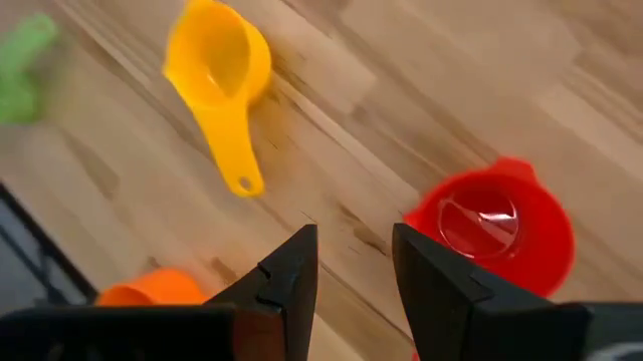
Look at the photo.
**Question:** to get to the orange cup @ (x=164, y=287), which way does the gripper go and how far on each axis
[A] 14.7 centimeters to the right, 12.4 centimeters up, 12.8 centimeters forward
[B] 14.7 centimeters to the left, 12.4 centimeters down, 12.8 centimeters forward
[C] 14.7 centimeters to the right, 12.4 centimeters down, 12.8 centimeters forward
[D] 14.7 centimeters to the left, 12.4 centimeters up, 12.8 centimeters forward
**Answer:** B

**Question:** Relative to the gripper, is the red cup @ (x=489, y=214) on the left?
[A] Yes
[B] No
**Answer:** B

**Question:** distance from camera to the red cup @ (x=489, y=214)?
[A] 38.3 centimeters
[B] 21.4 centimeters
**Answer:** B

